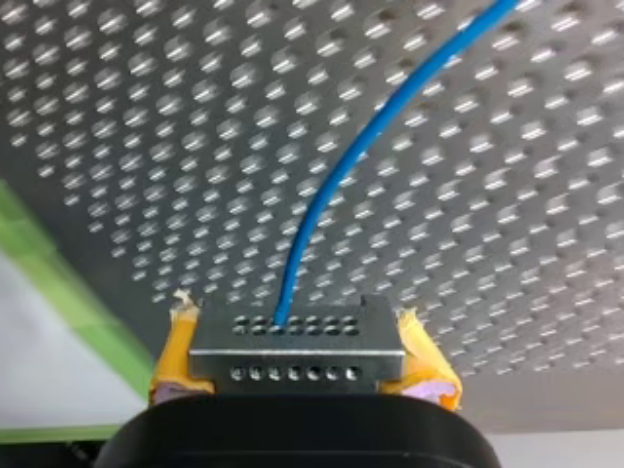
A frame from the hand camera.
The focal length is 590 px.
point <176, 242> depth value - 12.6 inches
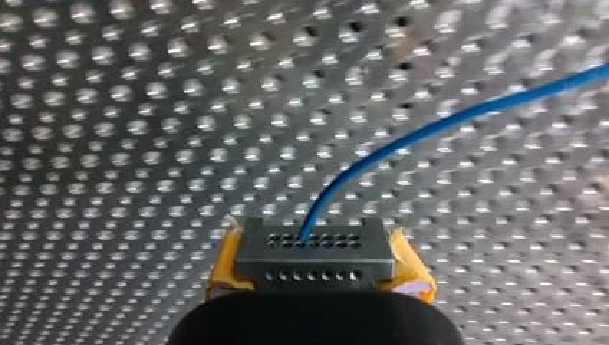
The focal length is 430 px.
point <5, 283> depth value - 13.7 inches
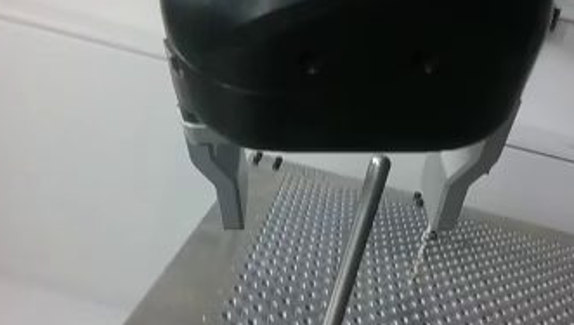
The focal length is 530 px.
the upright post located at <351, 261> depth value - 11.9 inches
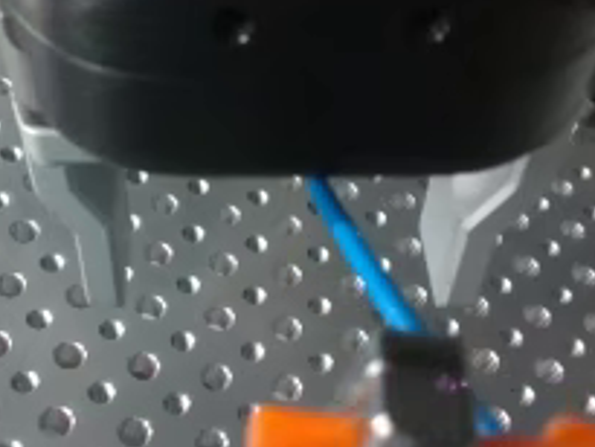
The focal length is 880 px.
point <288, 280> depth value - 10.8 inches
